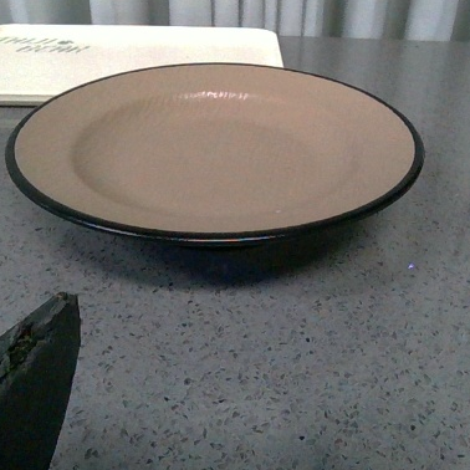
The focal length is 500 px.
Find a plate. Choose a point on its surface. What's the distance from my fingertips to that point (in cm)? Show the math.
Where the fingertips would meet: pixel (268, 308), depth: about 10.0 cm
Plate: pixel (208, 153), depth: about 32.0 cm
Ahead = object depth - fingertip depth = 32.0 - 10.0 = 22.0 cm
Right of the fingertips: about -2.1 cm
Down from the fingertips: about -5.1 cm
Total distance = sqrt(ahead^2 + right^2 + down^2) = sqrt(22.0^2 + (-2.1)^2 + (-5.1)^2) = 22.7 cm
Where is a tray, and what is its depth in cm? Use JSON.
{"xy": [14, 64], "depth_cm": 55.2}
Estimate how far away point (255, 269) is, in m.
0.252
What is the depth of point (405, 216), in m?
0.295
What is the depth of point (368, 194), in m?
0.227
